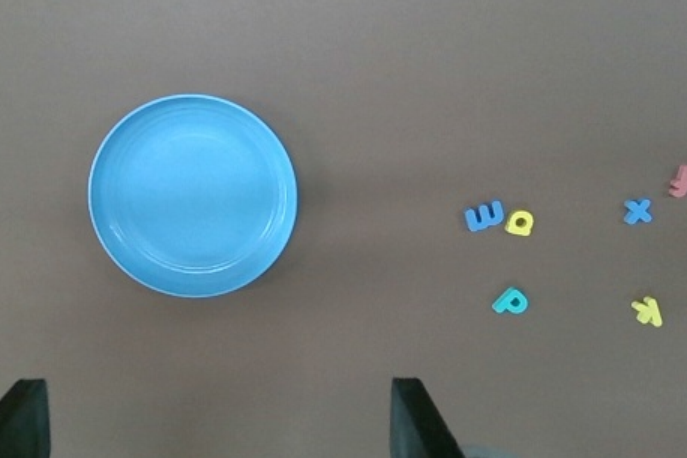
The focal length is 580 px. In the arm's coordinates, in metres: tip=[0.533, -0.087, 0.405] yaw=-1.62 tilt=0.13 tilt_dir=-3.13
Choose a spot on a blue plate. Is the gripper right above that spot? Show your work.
Blue plate: at (191, 194)
Spot straight below the gripper: (244, 146)
Error right in the picture ≈ -0.053 m
Error up in the picture ≈ -0.047 m
Picture right, in the arm's axes = (cos(yaw), sin(yaw)) = (cos(-1.62), sin(-1.62)) = (-0.049, -0.999)
Picture up, in the arm's axes = (-sin(yaw), cos(yaw)) = (0.999, -0.049)
Move = error right · picture right + error up · picture up = -0.053 · (-0.049, -0.999) + (-0.047) · (0.999, -0.049) = (-0.044, 0.055) m
Goal = tip + move = (0.533, -0.087) + (-0.044, 0.055) = (0.489, -0.032) m
Distance to move = √((-0.044)² + 0.055²) = 0.070 m
Lined up (within 0.02 m)? 0.070 ≥ 0.02, so no
